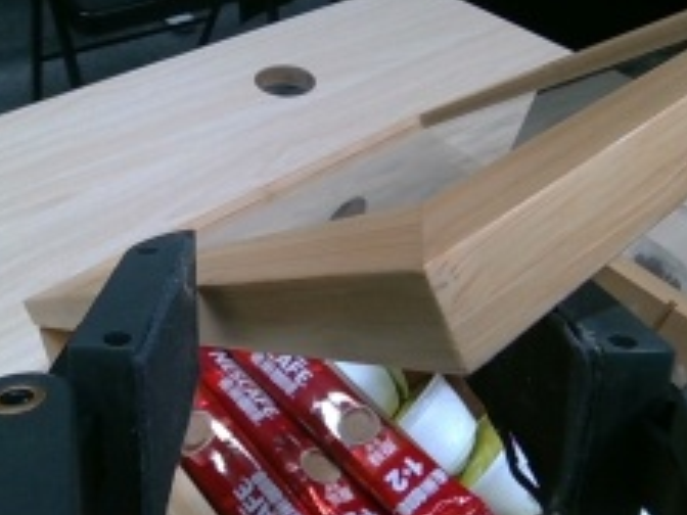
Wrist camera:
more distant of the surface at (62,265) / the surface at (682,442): The surface at (62,265).
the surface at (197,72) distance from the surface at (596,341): 0.514 m.
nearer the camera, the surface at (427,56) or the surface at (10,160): The surface at (10,160).
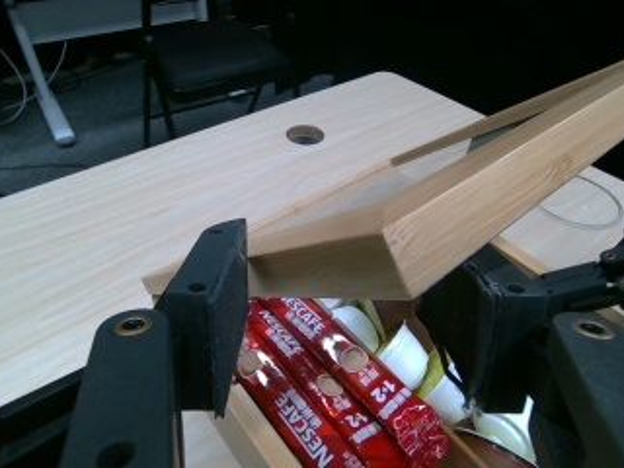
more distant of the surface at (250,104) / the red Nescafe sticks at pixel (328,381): The surface at (250,104).
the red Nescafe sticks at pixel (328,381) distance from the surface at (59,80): 2.271 m.
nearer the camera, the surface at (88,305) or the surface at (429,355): The surface at (429,355).
